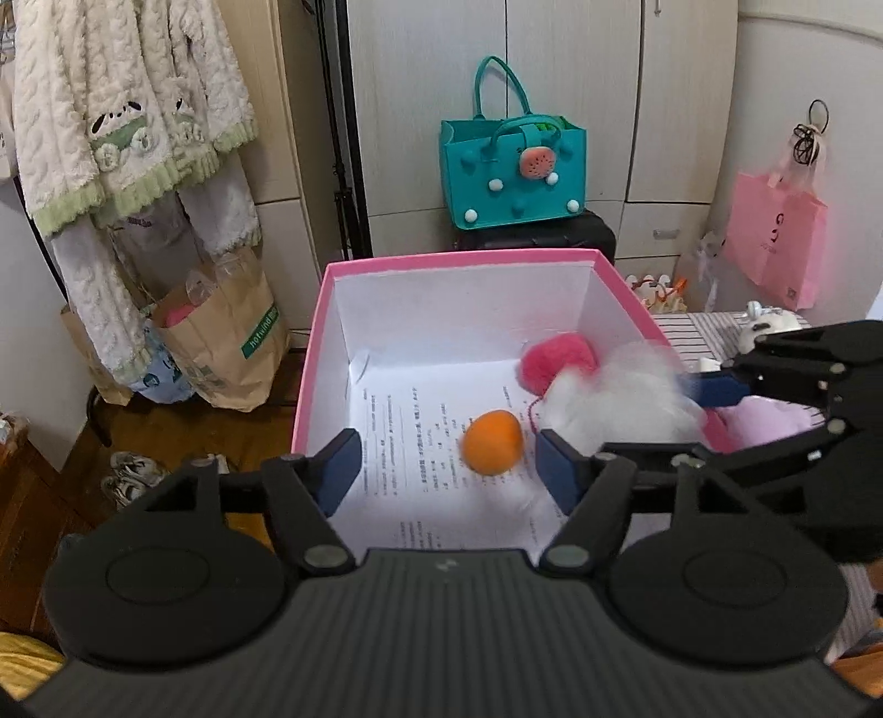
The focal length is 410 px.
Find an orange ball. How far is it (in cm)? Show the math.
Pixel: (493, 442)
Edge pixels: (460, 454), (522, 433)
Size in the image = sqrt((522 - 460)^2 + (454 - 433)^2) = 65 px
Physical size ≈ 4.5 cm
Distance = focal length * physical size / size in the image = 410 * 4.5 / 65 = 28.4 cm
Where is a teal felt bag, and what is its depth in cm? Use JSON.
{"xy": [514, 172], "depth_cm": 76.0}
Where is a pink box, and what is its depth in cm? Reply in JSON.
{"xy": [315, 343], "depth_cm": 22.6}
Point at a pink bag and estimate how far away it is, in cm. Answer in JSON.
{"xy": [773, 243], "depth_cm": 75.1}
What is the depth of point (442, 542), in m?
0.237
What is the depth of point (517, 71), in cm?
77.6
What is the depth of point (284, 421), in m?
1.136
